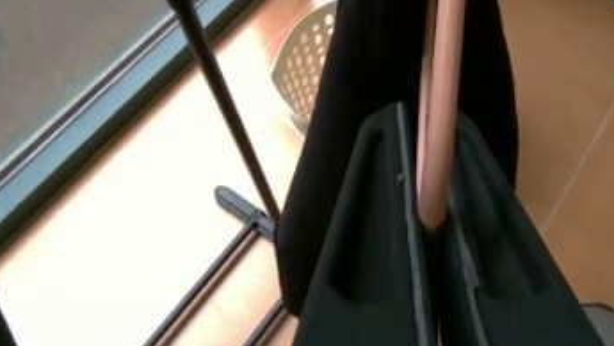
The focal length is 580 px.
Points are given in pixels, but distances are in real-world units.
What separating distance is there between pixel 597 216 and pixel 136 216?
1.003 m

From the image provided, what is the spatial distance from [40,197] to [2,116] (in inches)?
7.41

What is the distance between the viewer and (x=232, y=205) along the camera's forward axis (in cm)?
129.0

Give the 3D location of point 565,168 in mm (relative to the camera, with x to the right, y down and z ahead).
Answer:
(582, -9, 1245)

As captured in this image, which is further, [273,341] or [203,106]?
[203,106]

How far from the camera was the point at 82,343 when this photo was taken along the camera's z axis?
120.5 cm

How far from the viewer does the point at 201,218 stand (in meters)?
1.302

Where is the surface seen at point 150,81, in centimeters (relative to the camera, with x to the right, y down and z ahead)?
(-37.0, -22.2, 143.2)

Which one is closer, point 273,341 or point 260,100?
point 273,341

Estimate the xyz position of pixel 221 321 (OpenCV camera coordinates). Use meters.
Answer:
(-0.165, 0.295, 1.188)

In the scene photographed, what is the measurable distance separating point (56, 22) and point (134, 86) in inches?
8.94

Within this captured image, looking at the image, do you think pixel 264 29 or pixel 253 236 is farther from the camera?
pixel 264 29

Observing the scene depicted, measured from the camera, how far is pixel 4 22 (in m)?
1.171

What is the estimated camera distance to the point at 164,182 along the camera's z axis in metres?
1.355

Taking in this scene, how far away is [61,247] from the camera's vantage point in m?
1.309

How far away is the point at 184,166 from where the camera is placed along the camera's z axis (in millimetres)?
1370

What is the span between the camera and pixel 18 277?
4.228ft

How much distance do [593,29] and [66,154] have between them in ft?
4.332

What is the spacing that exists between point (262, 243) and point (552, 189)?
2.113 feet

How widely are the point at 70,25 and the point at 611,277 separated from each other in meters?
1.253

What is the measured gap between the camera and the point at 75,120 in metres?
1.396
